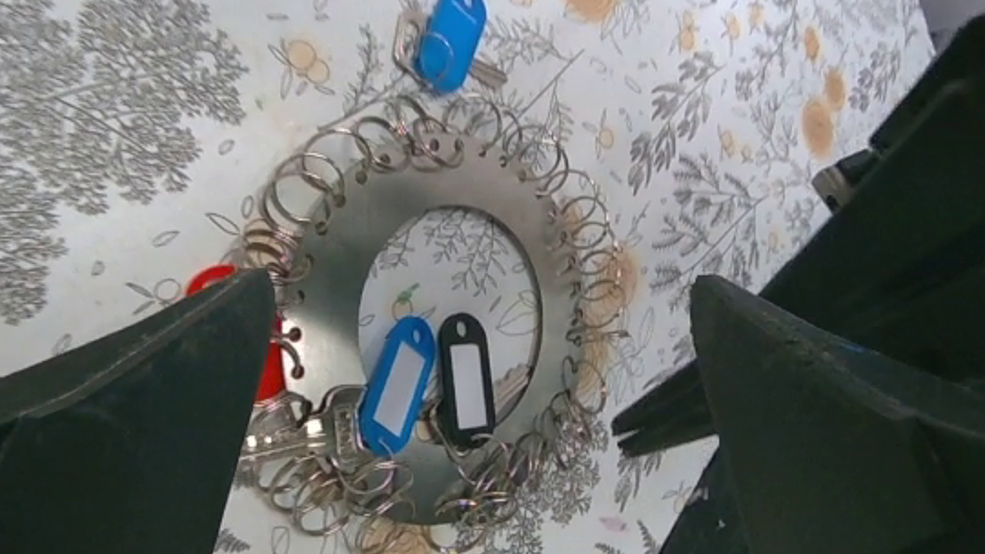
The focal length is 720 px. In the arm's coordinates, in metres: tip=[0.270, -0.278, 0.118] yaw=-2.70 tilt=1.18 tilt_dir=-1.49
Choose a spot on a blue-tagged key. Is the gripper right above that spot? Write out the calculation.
Blue-tagged key: at (388, 412)
Spot straight below the gripper: (286, 297)
Error right in the picture ≈ 0.037 m
Error up in the picture ≈ -0.036 m
Picture right, in the arm's axes = (cos(yaw), sin(yaw)) = (cos(-2.70), sin(-2.70)) = (-0.904, -0.427)
Picture up, in the arm's axes = (-sin(yaw), cos(yaw)) = (0.427, -0.904)
Move = error right × picture right + error up × picture up = 0.037 × (-0.904, -0.427) + (-0.036) × (0.427, -0.904) = (-0.049, 0.017) m
Target = tip + move = (0.270, -0.278) + (-0.049, 0.017) = (0.221, -0.261) m
Distance to move = √((-0.049)² + 0.017²) = 0.052 m
Lined up (within 0.02 m)? 0.052 ≥ 0.02, so no
